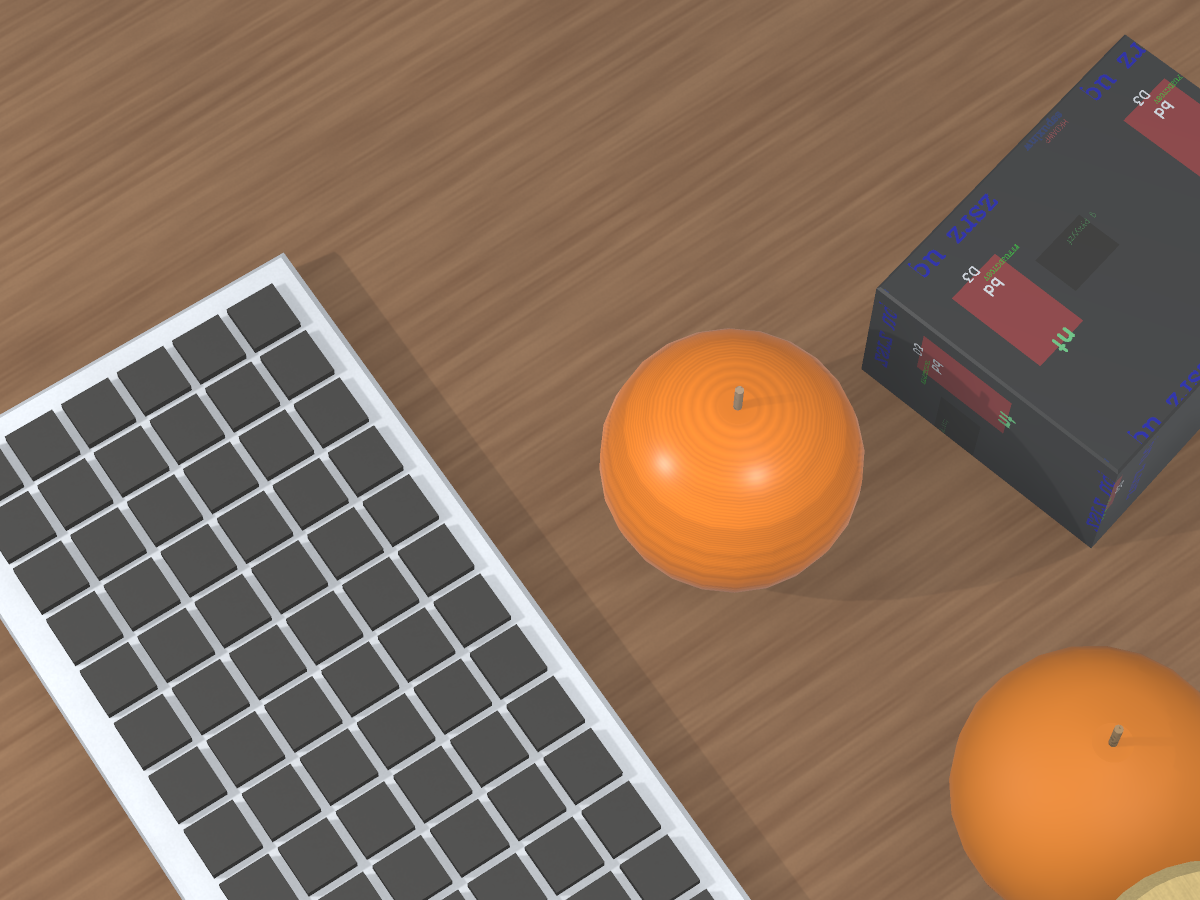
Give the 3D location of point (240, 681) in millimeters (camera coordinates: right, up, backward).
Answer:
(-102, -66, -939)

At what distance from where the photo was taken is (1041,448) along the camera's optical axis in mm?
951

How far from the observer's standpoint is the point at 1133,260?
957 millimetres

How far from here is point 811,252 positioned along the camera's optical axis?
101.7 centimetres

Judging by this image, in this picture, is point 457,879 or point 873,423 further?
point 873,423

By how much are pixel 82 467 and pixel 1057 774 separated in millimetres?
298

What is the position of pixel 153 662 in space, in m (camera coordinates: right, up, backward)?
(-0.127, -0.061, -0.941)

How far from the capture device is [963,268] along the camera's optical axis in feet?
3.134

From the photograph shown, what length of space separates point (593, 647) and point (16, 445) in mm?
179

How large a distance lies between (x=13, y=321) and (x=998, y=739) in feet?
1.083

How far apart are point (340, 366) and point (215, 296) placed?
0.045 metres

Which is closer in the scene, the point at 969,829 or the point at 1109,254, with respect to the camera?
the point at 969,829

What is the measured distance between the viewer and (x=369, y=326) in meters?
1.005

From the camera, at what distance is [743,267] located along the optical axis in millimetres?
1015

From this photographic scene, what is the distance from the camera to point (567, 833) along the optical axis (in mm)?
918

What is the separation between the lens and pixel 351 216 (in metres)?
1.021
